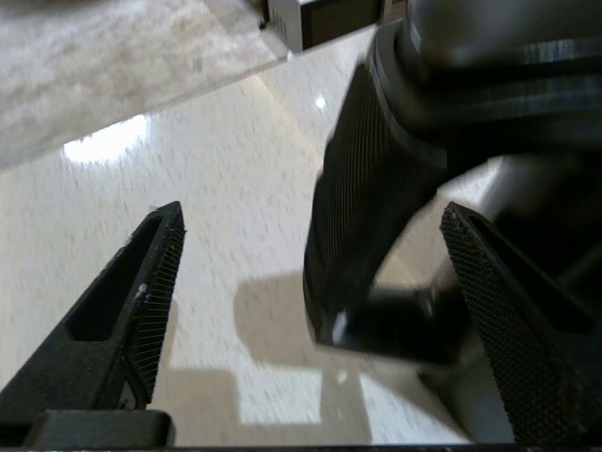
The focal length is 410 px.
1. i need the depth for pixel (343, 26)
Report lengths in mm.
1657 millimetres
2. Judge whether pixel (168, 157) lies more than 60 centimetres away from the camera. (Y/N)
N
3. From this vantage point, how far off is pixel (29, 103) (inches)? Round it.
69 inches
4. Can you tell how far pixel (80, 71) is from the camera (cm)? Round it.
186 centimetres
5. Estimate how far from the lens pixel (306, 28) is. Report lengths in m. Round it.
1.60 metres
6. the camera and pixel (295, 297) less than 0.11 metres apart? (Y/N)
N
